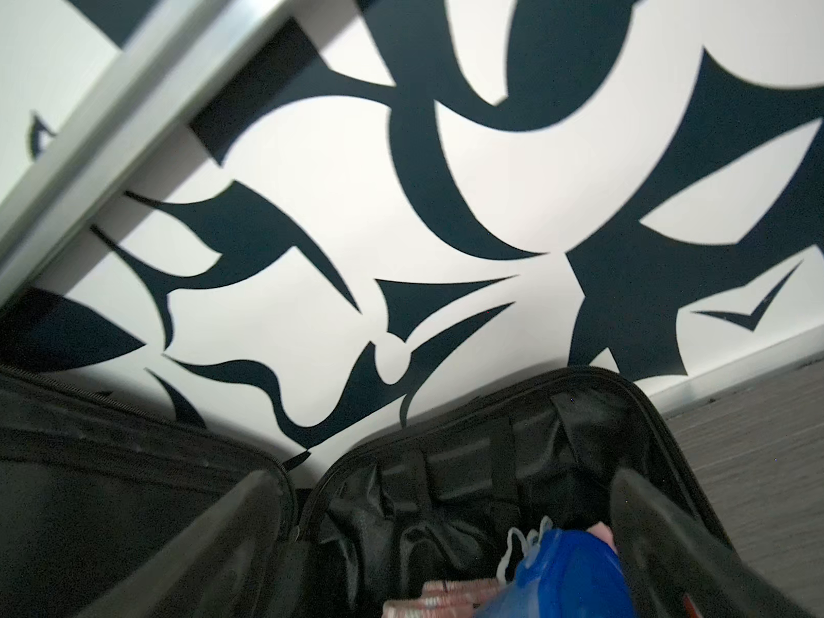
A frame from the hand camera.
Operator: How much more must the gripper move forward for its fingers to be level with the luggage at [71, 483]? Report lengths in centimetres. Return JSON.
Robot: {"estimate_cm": 12.5}
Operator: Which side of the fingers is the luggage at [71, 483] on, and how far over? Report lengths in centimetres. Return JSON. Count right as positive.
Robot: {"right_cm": -28.6}
